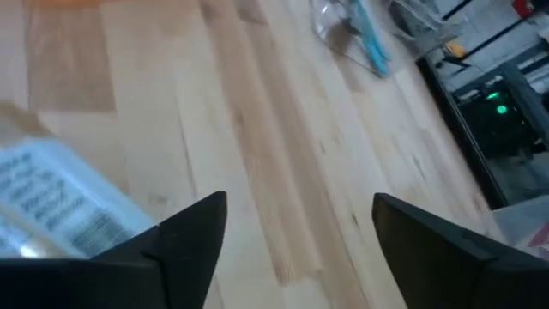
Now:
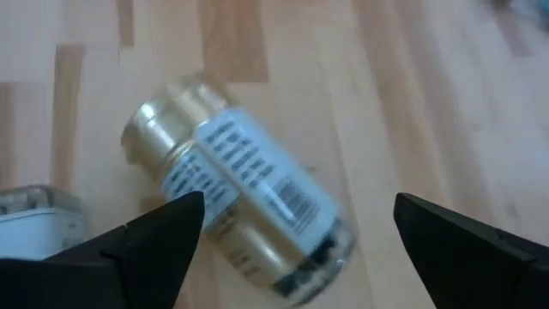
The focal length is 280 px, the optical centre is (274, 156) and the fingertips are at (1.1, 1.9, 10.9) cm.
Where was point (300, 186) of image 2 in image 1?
[116, 219]
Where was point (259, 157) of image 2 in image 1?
[63, 191]
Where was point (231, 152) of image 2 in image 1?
[22, 188]
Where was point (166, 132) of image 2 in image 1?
out of view
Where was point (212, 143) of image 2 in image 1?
out of view
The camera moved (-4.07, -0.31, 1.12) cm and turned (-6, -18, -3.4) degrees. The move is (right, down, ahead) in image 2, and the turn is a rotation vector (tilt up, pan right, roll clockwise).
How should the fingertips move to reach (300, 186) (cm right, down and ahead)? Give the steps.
In image 1: (116, 219)
Lens distortion: small
Corrected for the turn = (116, 219) rotated by (6, 18, 3.4) degrees = (217, 178)
Disparity in x = 217 - 300 = -83 px
Pixels from centre = 217 - 274 = -57 px
Depth = (focal length × move right - pixels from centre × move ahead) / disparity = (280 × (-4.07) - (-57) × 1.12) / (-83) = (-1139.6 - (-63.84)) / (-83) = -1075.76 / (-83) = 13.0 cm
Right of the camera = (x - centre x) × depth / focal length = (300 - 274) × 13.0 / 280 = 1.2 cm
Down from the camera = (y - centre y) × depth / focal length = (186 - 156) × 13.0 / 280 = 1.4 cm
From the fingertips = (right, down, depth) - fingertips = (1.2, 1.4, 13.0) - (1.1, 1.9, 10.9) = (0.1, -0.5, 2.1) cm
Between the fingers? no
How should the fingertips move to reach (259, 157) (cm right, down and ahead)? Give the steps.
In image 1: (63, 191)
Lens distortion: small
Corrected for the turn = (63, 191) rotated by (6, 18, 3.4) degrees = (178, 150)
Disparity in x = 178 - 259 = -81 px
Pixels from centre = 178 - 274 = -96 px
Depth = (focal length × move right - pixels from centre × move ahead) / disparity = (280 × (-4.07) - (-96) × 1.12) / (-81) = (-1139.6 - (-107.52)) / (-81) = -1032.08 / (-81) = 12.7 cm
Right of the camera = (x - centre x) × depth / focal length = (259 - 274) × 12.7 / 280 = -0.7 cm
Down from the camera = (y - centre y) × depth / focal length = (157 - 156) × 12.7 / 280 = 0.0 cm
From the fingertips = (right, down, depth) - fingertips = (-0.7, 0.0, 12.7) - (1.1, 1.9, 10.9) = (-1.8, -1.9, 1.8) cm
Between the fingers? no
